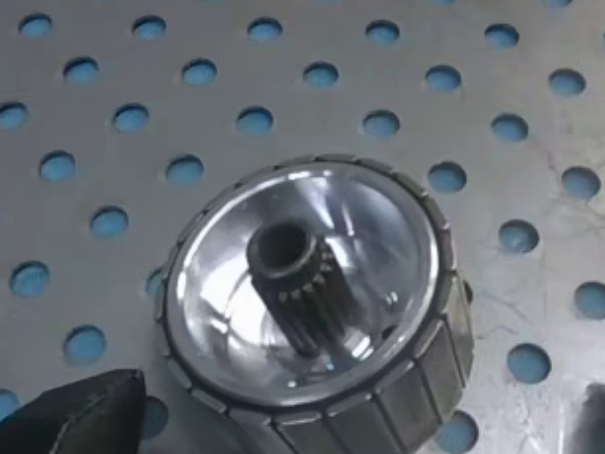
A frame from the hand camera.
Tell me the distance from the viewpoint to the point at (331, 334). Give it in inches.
3.4
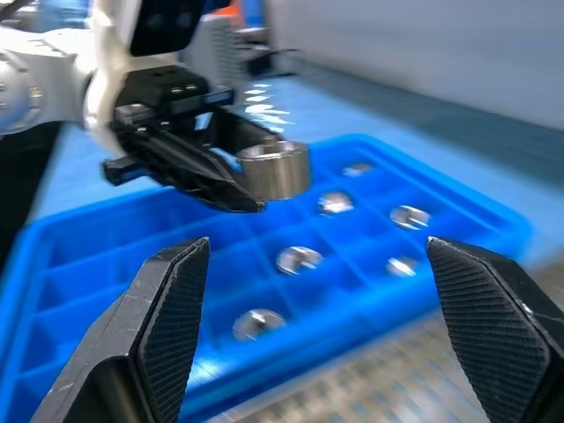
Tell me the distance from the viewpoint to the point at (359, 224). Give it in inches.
11.4
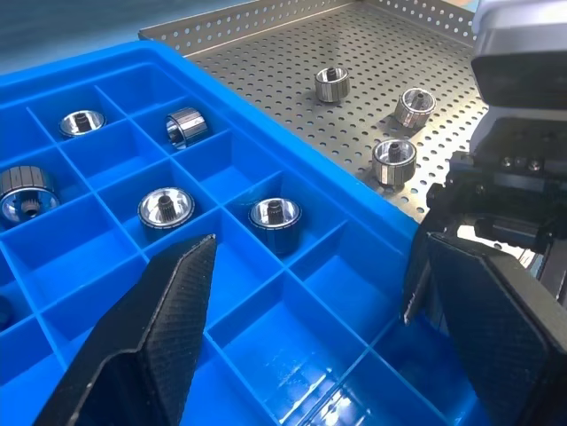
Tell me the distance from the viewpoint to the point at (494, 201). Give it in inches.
6.1
